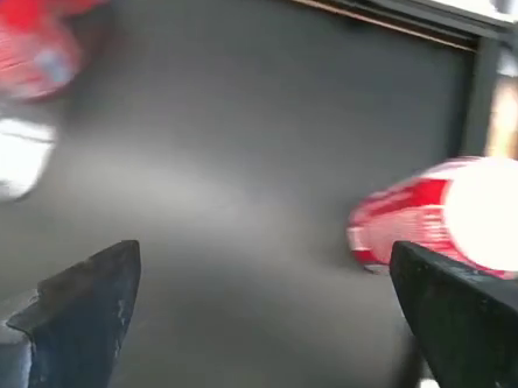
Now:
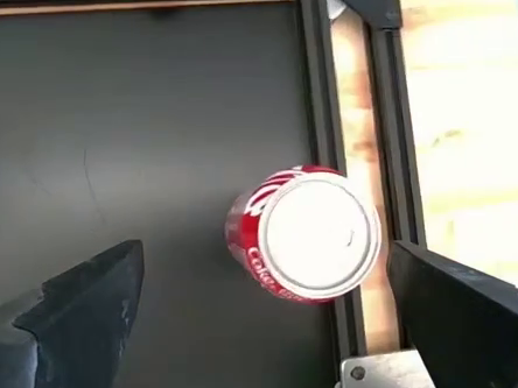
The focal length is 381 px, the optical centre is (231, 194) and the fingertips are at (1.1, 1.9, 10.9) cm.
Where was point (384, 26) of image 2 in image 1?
out of view
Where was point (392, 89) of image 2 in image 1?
out of view
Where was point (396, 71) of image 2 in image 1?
out of view
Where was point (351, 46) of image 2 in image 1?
[514, 106]
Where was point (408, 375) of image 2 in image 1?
out of view
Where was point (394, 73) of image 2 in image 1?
out of view
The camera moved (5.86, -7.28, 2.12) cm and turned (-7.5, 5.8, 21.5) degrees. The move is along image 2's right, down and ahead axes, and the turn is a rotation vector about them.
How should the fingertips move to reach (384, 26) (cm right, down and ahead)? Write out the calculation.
In image 1: out of view, so can't triangulate
Depth ~ 28.3 cm
Right of the camera ~ 11.5 cm
Down from the camera ~ -12.7 cm
From the fingertips = (right, down, depth) - fingertips = (11.5, -12.7, 28.3) - (1.1, 1.9, 10.9) = (10.4, -14.6, 17.4) cm
Between the fingers? no
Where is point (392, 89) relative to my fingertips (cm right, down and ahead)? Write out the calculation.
In image 1: out of view, so can't triangulate
Depth ~ 28.6 cm
Right of the camera ~ 12.2 cm
Down from the camera ~ -8.0 cm
From the fingertips = (right, down, depth) - fingertips = (12.2, -8.0, 28.6) - (1.1, 1.9, 10.9) = (11.1, -9.9, 17.7) cm
Between the fingers? no
